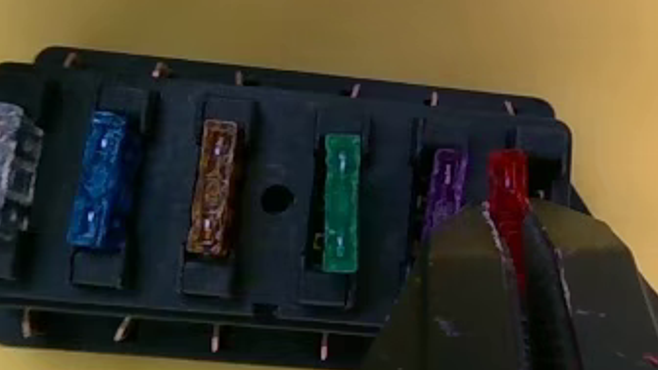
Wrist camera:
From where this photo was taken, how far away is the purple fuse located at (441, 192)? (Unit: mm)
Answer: 123
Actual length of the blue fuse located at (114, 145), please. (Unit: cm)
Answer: 2
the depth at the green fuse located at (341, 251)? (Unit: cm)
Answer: 12
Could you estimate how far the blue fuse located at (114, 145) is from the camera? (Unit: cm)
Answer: 11
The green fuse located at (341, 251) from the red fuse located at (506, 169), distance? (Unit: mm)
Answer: 28
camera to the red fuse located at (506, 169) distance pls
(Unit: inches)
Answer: 4
